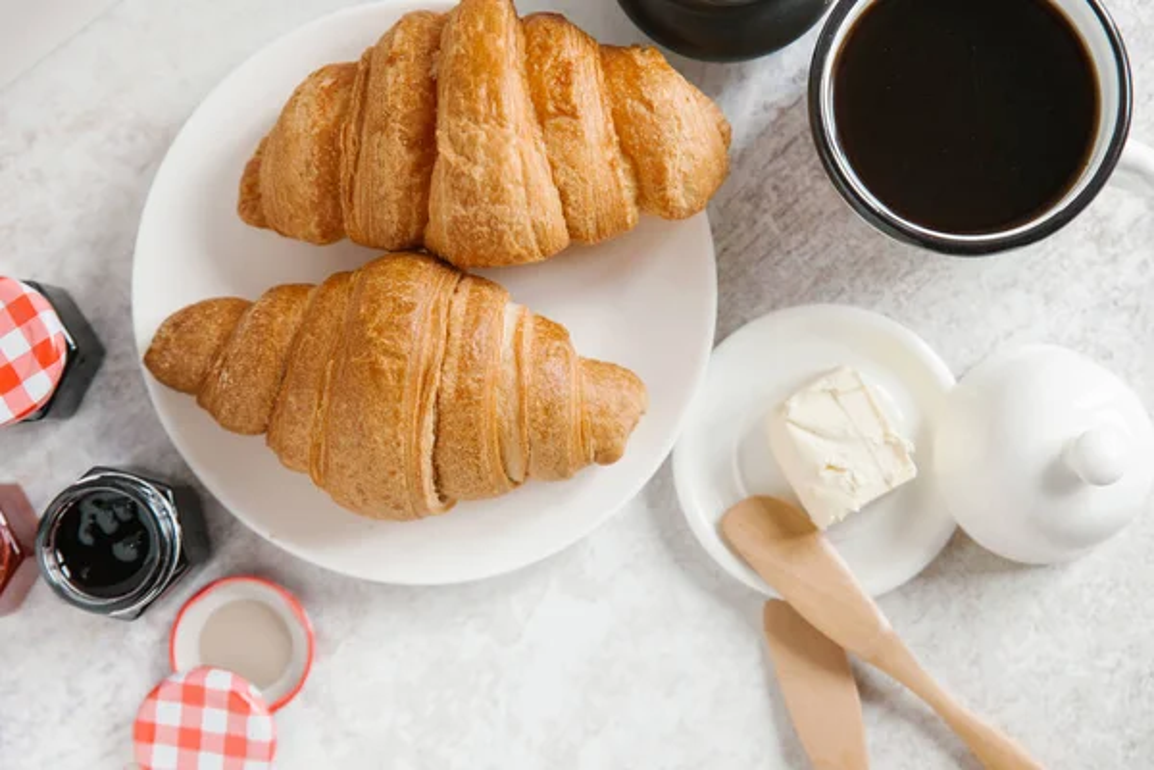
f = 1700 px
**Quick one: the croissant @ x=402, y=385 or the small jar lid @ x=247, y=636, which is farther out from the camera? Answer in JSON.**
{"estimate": "small jar lid"}

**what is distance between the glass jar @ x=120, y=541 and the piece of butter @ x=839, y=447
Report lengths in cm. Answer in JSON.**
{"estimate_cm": 22.0}

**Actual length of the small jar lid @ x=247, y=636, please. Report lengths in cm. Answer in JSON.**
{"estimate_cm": 4.4}

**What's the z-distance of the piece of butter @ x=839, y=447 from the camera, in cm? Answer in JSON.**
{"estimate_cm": 51.4}

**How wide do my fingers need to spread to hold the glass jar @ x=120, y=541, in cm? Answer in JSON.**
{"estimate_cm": 4.6}

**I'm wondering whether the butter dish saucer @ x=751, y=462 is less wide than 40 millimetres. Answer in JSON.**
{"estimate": false}

